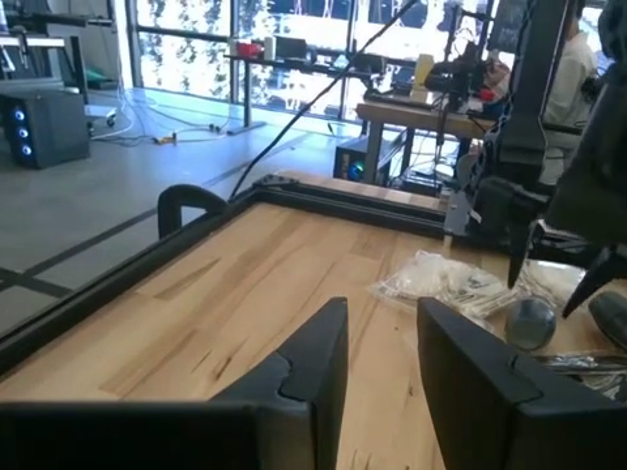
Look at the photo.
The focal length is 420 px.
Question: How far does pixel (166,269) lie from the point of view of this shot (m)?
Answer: about 0.494 m

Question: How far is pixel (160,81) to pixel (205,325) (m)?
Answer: about 5.158 m

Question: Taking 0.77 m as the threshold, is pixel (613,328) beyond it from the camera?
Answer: nope

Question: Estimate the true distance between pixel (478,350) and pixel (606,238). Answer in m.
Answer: about 0.297 m

